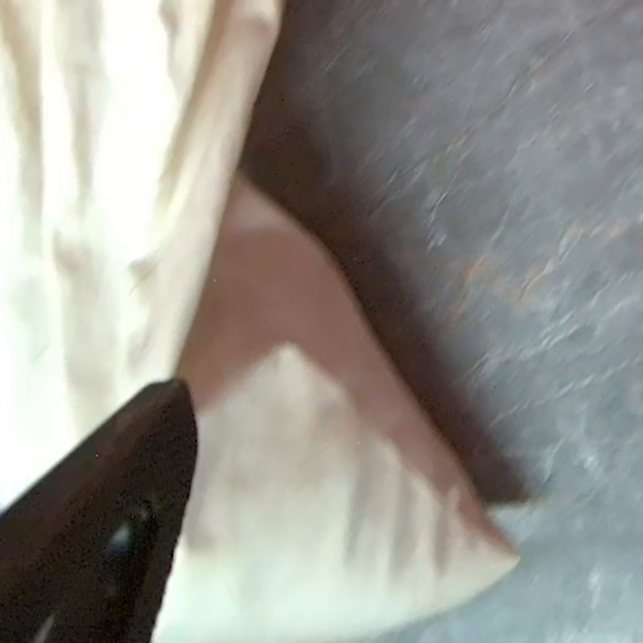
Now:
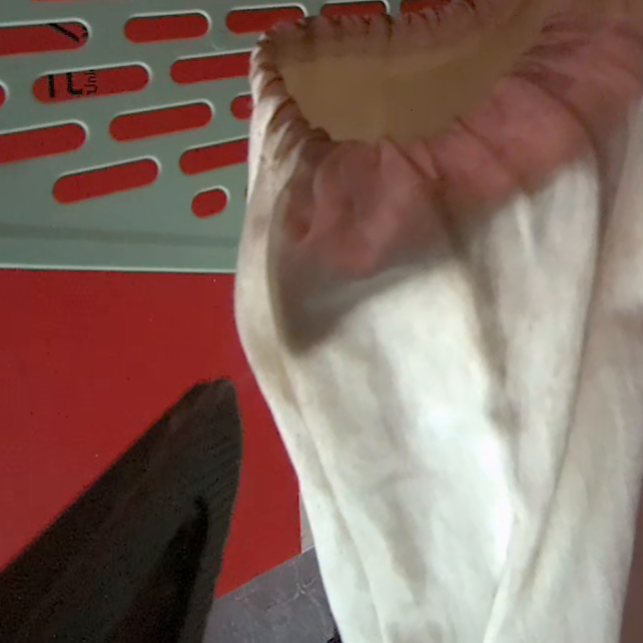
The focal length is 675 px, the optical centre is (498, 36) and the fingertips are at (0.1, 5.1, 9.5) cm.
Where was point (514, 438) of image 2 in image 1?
[173, 37]
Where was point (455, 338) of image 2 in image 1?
out of view
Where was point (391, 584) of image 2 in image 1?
[65, 179]
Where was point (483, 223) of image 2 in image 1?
out of view
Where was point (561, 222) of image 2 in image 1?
out of view
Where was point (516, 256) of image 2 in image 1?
out of view
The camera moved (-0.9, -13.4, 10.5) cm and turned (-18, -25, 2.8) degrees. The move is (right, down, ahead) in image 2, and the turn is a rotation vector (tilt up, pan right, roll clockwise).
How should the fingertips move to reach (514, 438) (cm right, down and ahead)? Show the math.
Match in image 1: (173, 37)
Lens distortion: small
With the camera's turn undone = (173, 37) rotated by (18, 25, -2.8) degrees = (480, -166)
Disparity in y = -166 - 438 = -604 px
Pixels from centre = -166 - 36 = -202 px
Depth = (focal length * move down - pixels from centre * move ahead) / disparity = (675 * (-13.4) - (-202) * 10.5) / (-604) = (-9045 - (-2121)) / (-604) = -6924 / (-604) = 11.5 cm
Right of the camera ~ 0.3 cm
Down from the camera ~ 6.4 cm
Offset = (right, down, depth) - fingertips = (0.3, 6.4, 11.5) - (0.1, 5.1, 9.5) = (0.2, 1.3, 2.0) cm
If I closed now, would that point be between the fingertips? no
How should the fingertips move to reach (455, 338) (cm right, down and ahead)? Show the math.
Match in image 1: out of view, so can't triangulate
Estimated depth ~ 10.6 cm
Right of the camera ~ -0.7 cm
Down from the camera ~ 4.4 cm
Offset = (right, down, depth) - fingertips = (-0.7, 4.4, 10.6) - (0.1, 5.1, 9.5) = (-0.8, -0.7, 1.1) cm
If I closed now, would that point be between the fingertips? maybe
